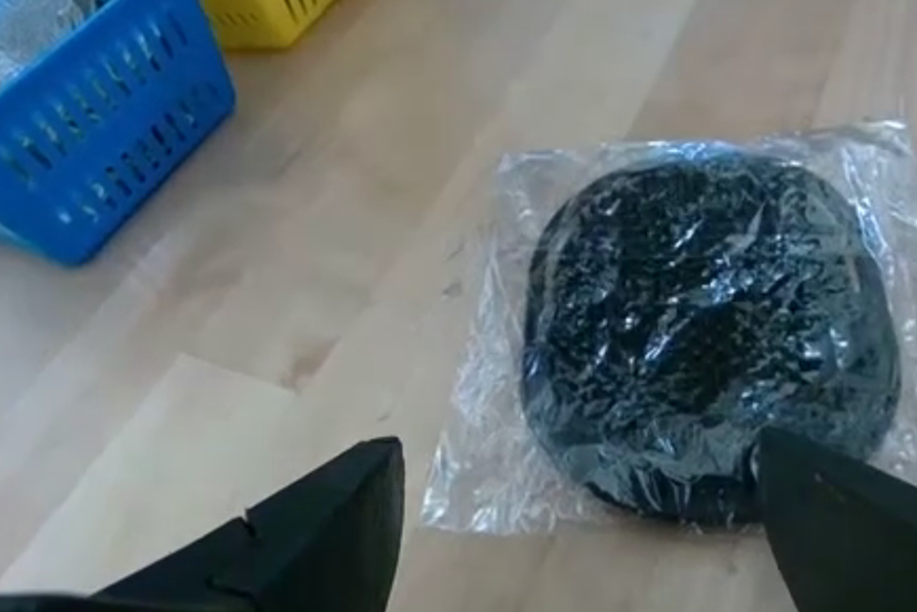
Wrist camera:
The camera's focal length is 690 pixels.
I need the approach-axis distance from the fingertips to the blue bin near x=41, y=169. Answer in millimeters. 112
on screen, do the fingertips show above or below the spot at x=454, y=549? above
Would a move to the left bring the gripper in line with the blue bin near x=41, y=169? yes
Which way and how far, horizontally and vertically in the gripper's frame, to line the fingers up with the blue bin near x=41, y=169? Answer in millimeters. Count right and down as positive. [-153, -32]
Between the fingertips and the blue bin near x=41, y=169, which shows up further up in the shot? the blue bin near x=41, y=169
